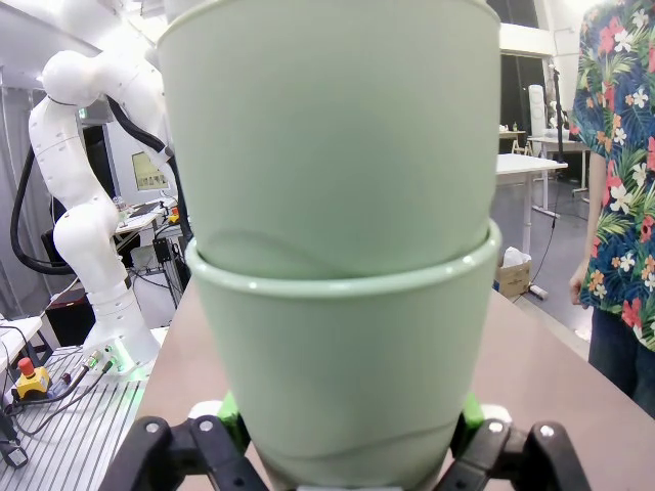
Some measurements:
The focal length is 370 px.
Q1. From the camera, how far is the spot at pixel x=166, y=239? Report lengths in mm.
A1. 2444 mm

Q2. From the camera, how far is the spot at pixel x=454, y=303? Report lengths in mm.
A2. 72 mm

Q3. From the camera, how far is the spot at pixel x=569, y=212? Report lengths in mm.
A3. 3662 mm

